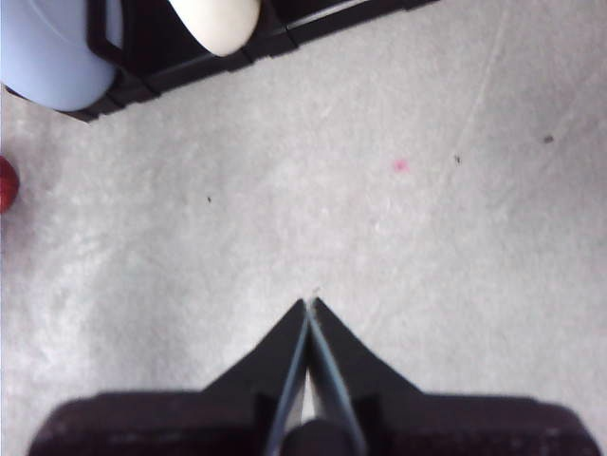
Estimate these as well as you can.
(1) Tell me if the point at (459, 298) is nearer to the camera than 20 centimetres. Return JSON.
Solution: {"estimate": false}
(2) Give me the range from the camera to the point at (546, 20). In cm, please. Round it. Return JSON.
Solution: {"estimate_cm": 27}
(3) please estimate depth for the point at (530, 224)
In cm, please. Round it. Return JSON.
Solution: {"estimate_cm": 26}
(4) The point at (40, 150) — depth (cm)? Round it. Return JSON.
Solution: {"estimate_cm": 45}
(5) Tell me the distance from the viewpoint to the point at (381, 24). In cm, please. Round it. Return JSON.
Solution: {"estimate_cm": 31}
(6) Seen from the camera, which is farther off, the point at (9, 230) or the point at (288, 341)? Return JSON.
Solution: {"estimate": "point at (9, 230)"}
